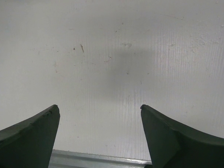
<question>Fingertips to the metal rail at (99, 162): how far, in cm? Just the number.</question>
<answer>26.0</answer>
